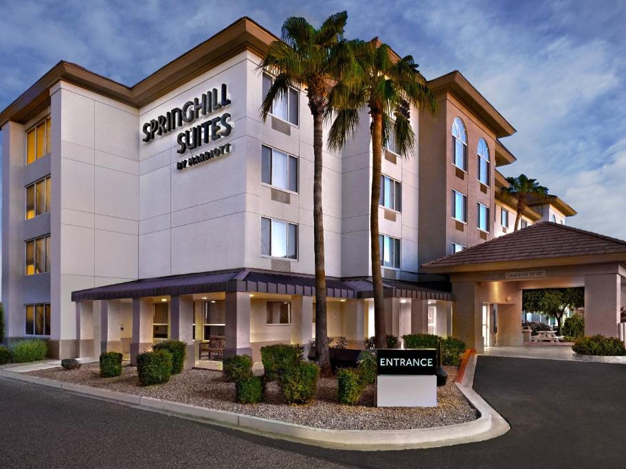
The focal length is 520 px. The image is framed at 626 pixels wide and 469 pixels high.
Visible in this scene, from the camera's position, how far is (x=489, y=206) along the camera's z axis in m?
33.5

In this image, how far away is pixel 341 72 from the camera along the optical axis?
1519cm

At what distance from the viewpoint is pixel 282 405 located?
11.6m

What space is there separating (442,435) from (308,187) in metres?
15.7

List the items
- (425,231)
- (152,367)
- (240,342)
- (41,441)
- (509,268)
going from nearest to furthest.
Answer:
(41,441), (152,367), (240,342), (509,268), (425,231)

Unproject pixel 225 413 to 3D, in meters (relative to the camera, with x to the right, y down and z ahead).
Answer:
(-1.84, 3.77, 10.90)

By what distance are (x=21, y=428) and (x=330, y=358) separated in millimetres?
8386

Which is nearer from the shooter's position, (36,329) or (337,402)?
(337,402)

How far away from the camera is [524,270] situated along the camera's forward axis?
23173 millimetres

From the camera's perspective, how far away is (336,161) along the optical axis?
2571 cm

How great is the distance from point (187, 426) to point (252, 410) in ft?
4.84

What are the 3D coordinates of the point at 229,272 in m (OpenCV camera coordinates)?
(-3.34, 1.51, 20.59)

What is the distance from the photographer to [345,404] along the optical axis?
11687mm

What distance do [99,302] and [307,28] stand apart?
15.8 m

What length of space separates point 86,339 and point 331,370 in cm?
1359

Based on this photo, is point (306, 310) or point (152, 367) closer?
point (152, 367)

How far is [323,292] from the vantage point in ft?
50.7

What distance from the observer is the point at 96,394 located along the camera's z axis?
14.5 m

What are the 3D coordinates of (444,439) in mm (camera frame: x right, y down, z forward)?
(2363, 3666, 9208)

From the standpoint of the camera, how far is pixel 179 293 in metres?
19.0

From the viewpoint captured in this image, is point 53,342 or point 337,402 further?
point 53,342

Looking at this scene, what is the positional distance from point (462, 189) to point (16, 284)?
24814 millimetres

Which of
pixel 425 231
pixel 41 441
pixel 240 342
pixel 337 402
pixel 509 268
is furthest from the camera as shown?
pixel 425 231
